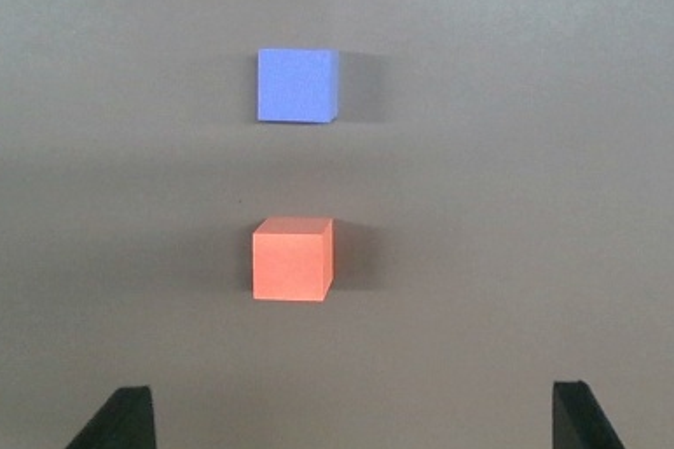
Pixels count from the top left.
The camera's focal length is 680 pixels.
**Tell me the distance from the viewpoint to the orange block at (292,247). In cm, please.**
Approx. 58.3 cm.

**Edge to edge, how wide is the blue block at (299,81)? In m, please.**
Approx. 0.065 m.

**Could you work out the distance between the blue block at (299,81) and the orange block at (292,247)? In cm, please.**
Approx. 14.3 cm.

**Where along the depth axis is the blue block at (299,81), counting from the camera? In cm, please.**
Approx. 56.0 cm.

